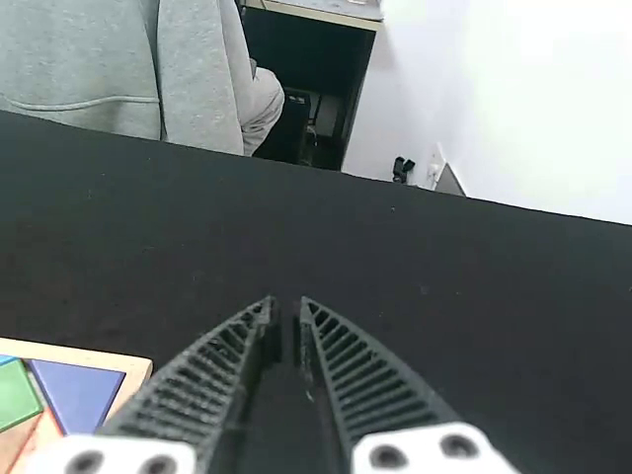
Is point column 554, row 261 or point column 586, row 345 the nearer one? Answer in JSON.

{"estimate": "point column 586, row 345"}

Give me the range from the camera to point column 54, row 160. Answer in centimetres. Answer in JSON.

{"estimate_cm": 36.6}

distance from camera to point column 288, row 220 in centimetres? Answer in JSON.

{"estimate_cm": 34.6}

